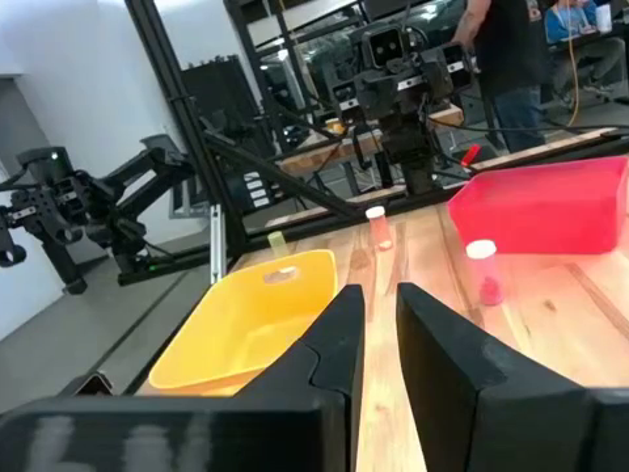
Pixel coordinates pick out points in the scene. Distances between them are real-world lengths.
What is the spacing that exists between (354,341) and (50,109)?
4802 mm

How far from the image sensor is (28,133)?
413.1 cm

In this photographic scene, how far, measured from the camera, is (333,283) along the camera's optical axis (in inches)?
18.05

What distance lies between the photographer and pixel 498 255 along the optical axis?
49.6 centimetres

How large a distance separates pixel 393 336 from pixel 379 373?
0.172 feet

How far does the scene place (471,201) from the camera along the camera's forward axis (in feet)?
1.804

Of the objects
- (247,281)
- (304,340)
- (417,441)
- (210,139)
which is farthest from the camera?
(210,139)

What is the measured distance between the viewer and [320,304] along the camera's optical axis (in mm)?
498

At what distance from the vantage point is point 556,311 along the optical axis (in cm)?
36.6

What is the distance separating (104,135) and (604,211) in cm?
431.0

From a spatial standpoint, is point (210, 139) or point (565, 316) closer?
point (565, 316)

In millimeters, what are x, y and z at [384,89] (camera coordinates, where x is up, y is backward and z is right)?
(184, -532, 89)

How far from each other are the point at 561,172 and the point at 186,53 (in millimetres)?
4128

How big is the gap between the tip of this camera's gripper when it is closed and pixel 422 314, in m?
0.021

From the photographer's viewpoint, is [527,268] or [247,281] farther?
[247,281]

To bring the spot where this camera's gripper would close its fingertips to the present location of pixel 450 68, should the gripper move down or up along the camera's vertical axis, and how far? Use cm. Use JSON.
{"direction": "up", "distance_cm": 23.2}

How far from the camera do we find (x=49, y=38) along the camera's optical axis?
382.5cm

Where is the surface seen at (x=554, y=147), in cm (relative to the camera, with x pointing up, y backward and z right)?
(15.8, -72.8, 42.9)

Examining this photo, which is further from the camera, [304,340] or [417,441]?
[417,441]

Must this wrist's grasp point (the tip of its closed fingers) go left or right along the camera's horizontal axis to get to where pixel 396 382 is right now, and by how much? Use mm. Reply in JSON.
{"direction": "right", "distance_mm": 51}

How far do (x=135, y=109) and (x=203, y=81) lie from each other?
1.241 m

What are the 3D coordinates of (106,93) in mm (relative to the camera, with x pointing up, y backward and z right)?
(1247, -3869, -1812)

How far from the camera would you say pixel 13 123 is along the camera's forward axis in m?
4.052

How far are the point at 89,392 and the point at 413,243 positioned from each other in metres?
0.427

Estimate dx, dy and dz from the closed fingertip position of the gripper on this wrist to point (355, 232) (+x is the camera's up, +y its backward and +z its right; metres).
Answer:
(0.023, -0.625, 0.053)

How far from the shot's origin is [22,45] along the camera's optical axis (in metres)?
3.910

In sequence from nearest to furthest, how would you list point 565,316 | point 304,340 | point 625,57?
point 304,340
point 565,316
point 625,57
